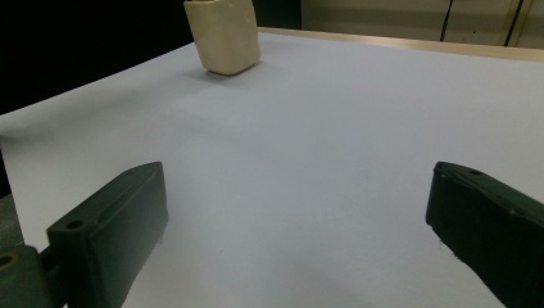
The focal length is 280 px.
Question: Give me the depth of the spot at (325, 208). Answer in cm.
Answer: 20.7 centimetres.

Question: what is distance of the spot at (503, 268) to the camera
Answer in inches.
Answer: 2.5 inches.

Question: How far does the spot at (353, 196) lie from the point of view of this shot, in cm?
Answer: 21.1 centimetres.

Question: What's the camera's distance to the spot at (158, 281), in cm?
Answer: 18.2 centimetres.

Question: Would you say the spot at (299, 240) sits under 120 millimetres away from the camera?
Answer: Nope.

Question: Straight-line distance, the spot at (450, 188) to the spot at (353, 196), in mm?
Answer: 137 millimetres.

